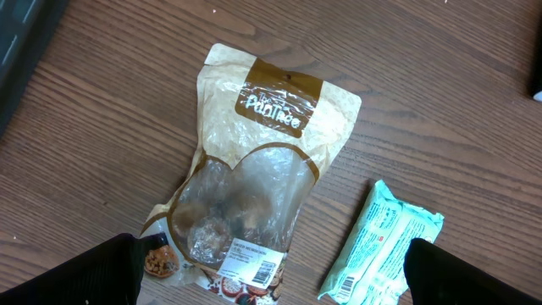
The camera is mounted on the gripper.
camera range to the packet at (382, 246) (cm) = 25.7
depth at the surface at (308, 76) (cm) = 26.7
the white barcode label at (253, 259) camera depth (cm) = 23.6
the surface at (412, 92) depth (cm) = 28.3
